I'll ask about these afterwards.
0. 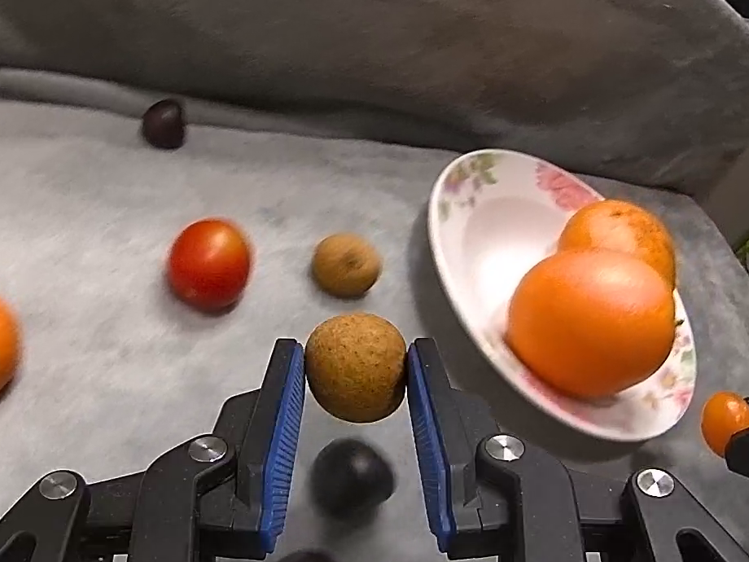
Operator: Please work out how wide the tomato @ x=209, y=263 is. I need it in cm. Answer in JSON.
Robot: {"result_cm": 3.1}
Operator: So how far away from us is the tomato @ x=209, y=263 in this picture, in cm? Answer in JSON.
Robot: {"result_cm": 17.0}
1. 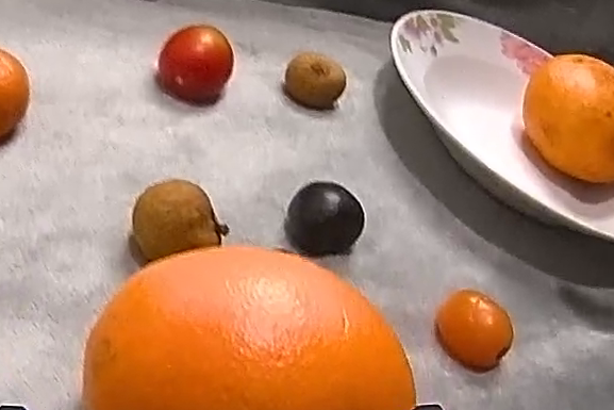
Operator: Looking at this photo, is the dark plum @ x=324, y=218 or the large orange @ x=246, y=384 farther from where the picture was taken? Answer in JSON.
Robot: {"result": "dark plum"}
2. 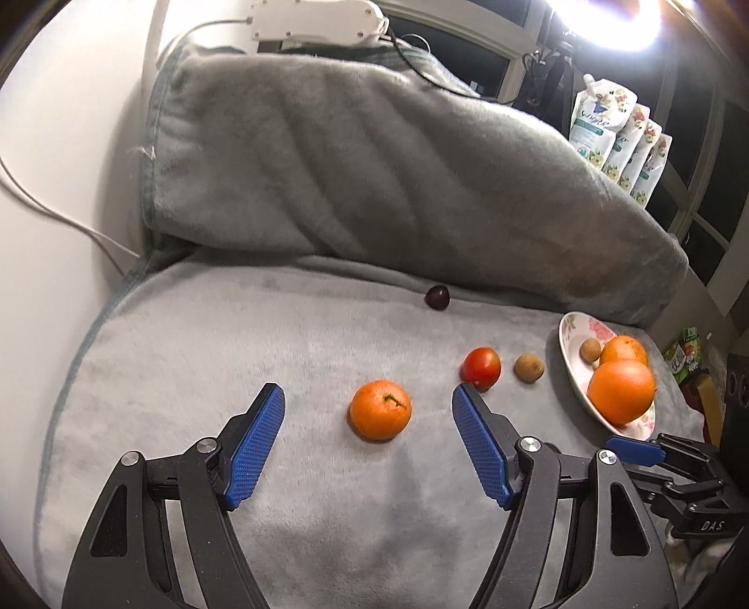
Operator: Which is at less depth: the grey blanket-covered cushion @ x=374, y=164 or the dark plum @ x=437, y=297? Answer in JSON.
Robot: {"result": "grey blanket-covered cushion"}
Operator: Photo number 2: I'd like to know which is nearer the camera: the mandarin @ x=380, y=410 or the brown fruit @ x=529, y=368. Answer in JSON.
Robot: {"result": "mandarin"}
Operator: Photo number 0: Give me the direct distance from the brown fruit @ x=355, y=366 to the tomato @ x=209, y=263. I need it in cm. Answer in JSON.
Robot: {"result_cm": 7.7}
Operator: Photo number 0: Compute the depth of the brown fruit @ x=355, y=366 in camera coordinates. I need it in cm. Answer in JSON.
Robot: {"result_cm": 11.6}
